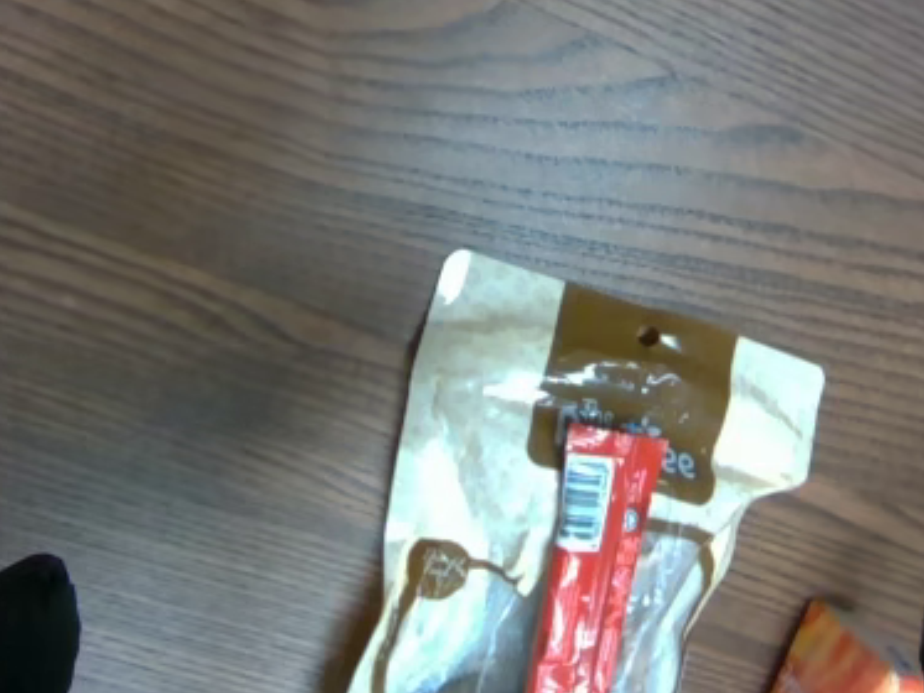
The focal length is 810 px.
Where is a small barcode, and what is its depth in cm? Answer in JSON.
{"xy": [585, 488], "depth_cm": 26.4}
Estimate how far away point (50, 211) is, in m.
0.257
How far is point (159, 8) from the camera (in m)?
0.252
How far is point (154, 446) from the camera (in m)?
0.276
